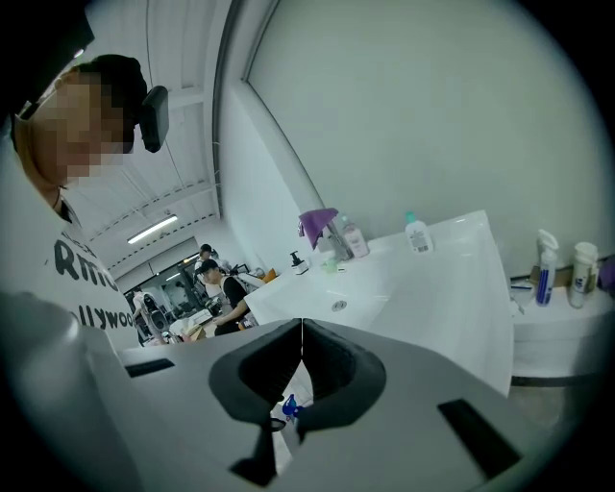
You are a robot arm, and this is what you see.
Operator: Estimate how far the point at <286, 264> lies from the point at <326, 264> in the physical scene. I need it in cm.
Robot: 84 centimeters
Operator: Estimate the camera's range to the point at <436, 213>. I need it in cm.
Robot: 47 centimeters
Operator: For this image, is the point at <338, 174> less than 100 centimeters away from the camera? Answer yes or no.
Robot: yes
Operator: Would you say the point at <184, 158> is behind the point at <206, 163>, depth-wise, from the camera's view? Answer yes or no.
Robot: no
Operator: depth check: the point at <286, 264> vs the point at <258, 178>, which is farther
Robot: the point at <286, 264>
